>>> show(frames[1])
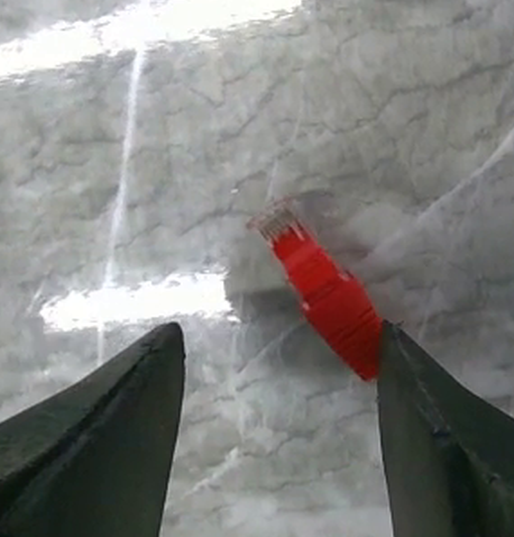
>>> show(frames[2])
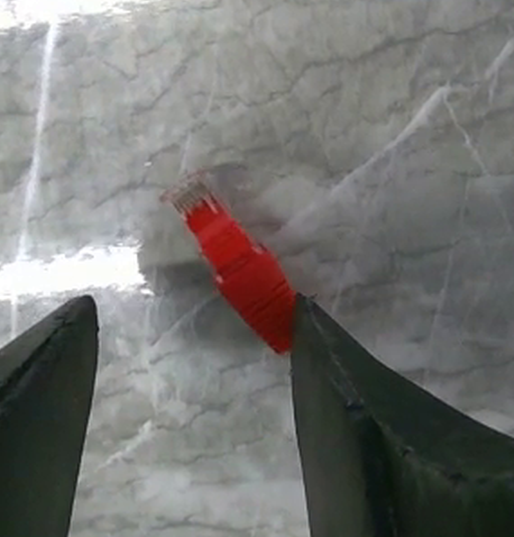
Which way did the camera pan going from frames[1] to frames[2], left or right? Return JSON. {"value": "right"}
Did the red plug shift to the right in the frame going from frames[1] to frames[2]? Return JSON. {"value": "no"}
